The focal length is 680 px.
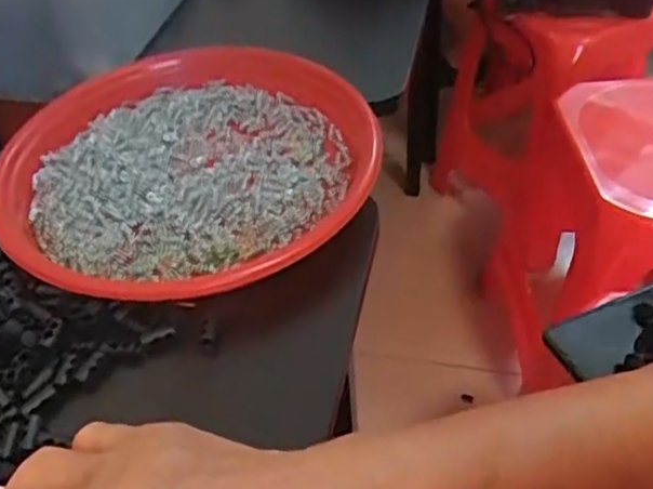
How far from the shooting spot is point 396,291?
1.75m

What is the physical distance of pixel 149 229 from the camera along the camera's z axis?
1.327ft

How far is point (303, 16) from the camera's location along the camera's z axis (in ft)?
2.72

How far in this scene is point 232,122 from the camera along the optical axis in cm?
47.8

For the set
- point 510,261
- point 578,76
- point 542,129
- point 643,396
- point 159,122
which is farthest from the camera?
point 510,261

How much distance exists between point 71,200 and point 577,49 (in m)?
0.91

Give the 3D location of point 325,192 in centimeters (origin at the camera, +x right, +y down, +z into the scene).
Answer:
(0.0, -3.3, 42.4)

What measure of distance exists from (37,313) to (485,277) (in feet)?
4.46

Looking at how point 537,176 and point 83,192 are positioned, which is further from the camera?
point 537,176

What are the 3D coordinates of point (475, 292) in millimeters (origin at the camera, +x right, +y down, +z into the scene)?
(363, 117, 1651)

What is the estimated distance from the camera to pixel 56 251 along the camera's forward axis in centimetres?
39.7

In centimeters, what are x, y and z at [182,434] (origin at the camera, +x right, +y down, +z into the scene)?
(-5.7, 7.5, 26.9)

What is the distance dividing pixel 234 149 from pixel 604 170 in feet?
2.13

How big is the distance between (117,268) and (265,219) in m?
0.09

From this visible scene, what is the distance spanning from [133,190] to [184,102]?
9.6 cm

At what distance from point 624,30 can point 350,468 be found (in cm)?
107.0

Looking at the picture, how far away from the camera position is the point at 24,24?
1.650 ft

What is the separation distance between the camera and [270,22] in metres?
0.88

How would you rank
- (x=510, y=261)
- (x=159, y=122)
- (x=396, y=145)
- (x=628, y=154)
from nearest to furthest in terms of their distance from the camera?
(x=159, y=122), (x=628, y=154), (x=510, y=261), (x=396, y=145)

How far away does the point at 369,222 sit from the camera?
0.42 m

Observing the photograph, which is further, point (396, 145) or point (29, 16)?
point (396, 145)

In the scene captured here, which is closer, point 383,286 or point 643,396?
point 643,396

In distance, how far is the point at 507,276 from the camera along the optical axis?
1570mm
